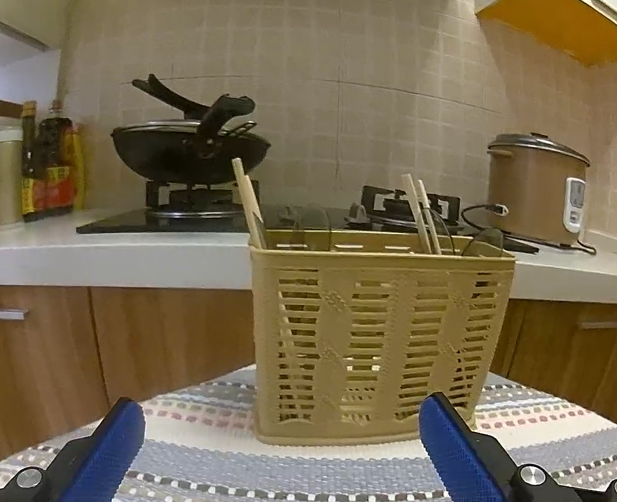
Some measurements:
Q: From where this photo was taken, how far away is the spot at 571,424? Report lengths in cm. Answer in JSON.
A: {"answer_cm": 25.1}
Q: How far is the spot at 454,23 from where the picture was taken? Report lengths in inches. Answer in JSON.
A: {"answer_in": 37.0}
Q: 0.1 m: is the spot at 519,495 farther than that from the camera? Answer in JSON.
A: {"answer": false}
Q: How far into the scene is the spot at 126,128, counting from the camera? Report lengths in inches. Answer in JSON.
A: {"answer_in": 21.8}
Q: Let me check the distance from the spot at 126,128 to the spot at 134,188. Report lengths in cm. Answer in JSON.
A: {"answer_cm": 42.0}
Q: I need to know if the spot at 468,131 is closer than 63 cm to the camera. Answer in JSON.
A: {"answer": false}
